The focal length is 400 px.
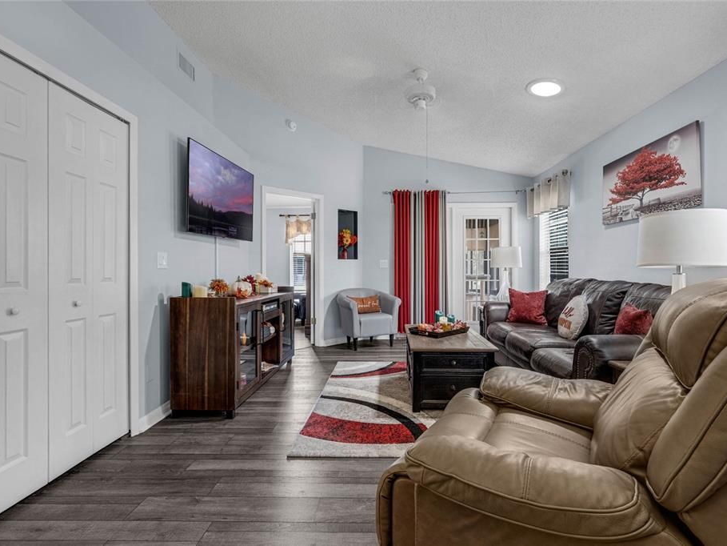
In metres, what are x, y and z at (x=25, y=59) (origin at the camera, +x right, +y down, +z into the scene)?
(-1.54, -0.97, 1.89)

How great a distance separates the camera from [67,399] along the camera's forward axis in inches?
84.7

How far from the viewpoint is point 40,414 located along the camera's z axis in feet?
6.51

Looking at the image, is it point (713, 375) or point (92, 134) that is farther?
point (92, 134)

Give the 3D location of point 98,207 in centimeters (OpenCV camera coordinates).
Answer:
(-153, -38, 239)

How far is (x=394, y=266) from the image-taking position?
6.09m

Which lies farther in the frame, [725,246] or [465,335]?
[465,335]

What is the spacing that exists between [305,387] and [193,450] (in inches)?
52.0

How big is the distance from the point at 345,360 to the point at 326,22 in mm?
3302

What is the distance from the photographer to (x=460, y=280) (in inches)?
247

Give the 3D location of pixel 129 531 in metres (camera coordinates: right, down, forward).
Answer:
(-0.95, 1.05, 1.67)

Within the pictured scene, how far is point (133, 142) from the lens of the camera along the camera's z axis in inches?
105

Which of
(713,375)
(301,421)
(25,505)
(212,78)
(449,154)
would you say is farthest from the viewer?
(449,154)

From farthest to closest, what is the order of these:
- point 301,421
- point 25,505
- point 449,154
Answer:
point 449,154 → point 301,421 → point 25,505

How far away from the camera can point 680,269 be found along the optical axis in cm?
248

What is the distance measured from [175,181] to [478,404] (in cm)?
274

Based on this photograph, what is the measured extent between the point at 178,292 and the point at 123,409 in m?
0.92

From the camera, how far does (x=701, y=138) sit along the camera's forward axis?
2833 millimetres

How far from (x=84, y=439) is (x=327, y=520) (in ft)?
4.91

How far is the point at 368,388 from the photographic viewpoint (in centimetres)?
356

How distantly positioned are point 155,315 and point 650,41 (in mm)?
3755

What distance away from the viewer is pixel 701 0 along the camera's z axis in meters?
2.11

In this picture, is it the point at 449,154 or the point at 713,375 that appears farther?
the point at 449,154
